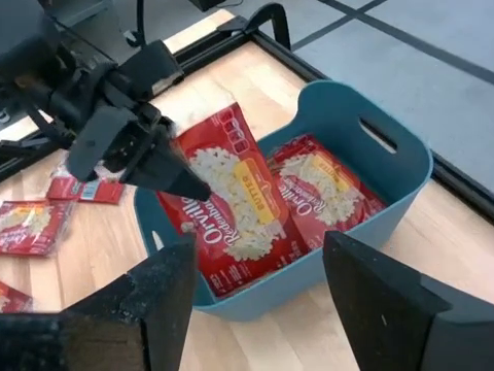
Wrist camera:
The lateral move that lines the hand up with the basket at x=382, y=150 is 160 mm right.
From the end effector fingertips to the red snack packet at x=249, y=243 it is 219 mm.
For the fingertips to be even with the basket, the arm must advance 260 mm.
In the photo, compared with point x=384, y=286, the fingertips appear higher.
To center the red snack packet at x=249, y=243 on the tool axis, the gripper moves 12 mm right and 109 mm down.
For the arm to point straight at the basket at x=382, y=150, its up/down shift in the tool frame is 35 mm down.
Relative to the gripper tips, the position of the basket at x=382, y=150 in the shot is higher.
